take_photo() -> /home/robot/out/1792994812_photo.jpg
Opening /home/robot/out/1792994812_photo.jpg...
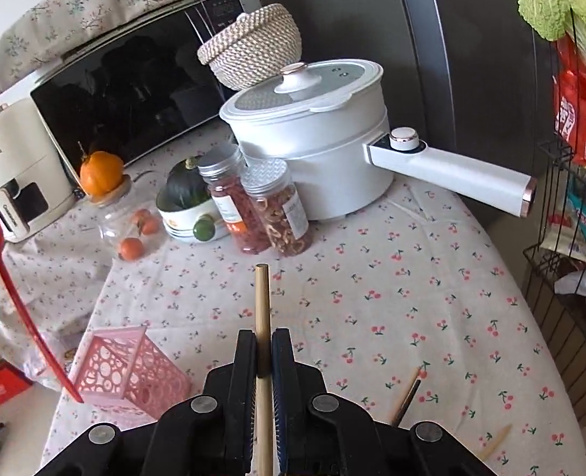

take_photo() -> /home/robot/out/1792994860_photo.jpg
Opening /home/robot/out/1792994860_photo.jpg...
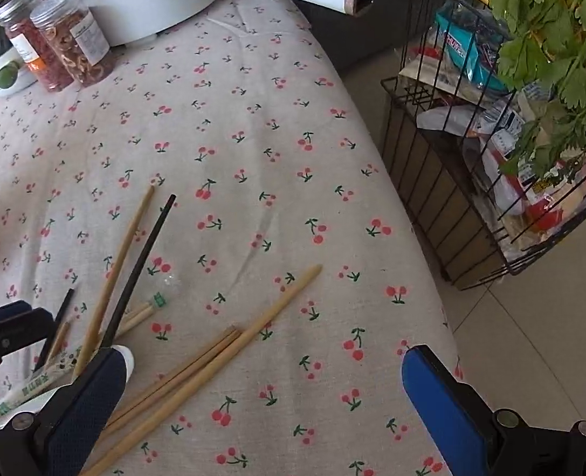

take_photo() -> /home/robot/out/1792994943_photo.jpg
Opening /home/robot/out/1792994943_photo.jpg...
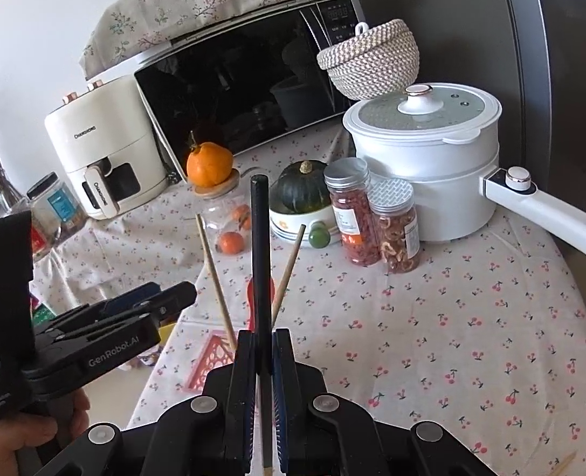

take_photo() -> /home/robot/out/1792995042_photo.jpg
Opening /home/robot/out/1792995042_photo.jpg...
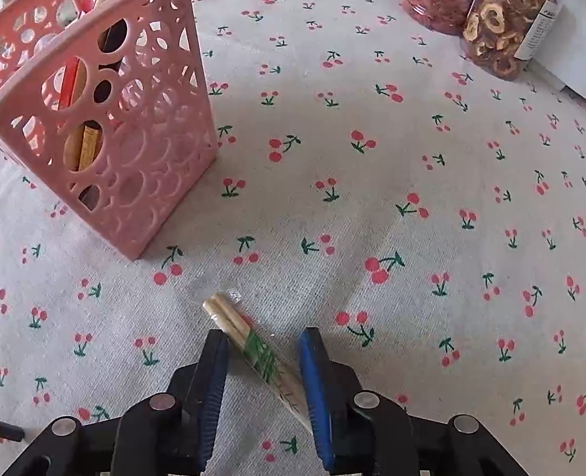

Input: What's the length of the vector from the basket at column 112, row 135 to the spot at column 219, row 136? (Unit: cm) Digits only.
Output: 8.0
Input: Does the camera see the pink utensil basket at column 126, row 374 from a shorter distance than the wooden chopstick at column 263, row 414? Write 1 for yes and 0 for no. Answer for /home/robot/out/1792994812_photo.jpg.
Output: 0
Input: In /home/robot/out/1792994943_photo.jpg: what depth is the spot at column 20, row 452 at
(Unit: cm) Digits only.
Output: 11.3
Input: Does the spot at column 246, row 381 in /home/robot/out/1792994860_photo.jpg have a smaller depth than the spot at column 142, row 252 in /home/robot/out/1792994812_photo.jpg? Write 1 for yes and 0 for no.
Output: 1
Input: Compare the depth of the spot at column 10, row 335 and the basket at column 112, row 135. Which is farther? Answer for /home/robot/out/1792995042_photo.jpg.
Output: spot at column 10, row 335
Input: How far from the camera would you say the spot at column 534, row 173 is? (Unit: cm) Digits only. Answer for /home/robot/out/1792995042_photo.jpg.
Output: 16.6
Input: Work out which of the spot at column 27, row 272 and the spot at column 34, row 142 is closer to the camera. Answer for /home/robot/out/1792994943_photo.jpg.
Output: spot at column 27, row 272
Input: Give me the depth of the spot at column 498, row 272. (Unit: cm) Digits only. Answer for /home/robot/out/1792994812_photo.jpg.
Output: 32.4
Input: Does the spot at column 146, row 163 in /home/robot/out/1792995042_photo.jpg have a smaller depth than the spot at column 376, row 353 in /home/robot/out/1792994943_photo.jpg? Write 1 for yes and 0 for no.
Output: 1
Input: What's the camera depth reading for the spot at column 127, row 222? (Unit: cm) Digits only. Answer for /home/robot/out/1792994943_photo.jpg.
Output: 68.7
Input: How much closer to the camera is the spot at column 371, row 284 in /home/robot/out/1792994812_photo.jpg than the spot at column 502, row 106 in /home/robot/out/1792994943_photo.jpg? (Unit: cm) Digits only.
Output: 15.4
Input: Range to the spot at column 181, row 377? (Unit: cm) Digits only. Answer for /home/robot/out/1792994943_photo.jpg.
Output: 41.0
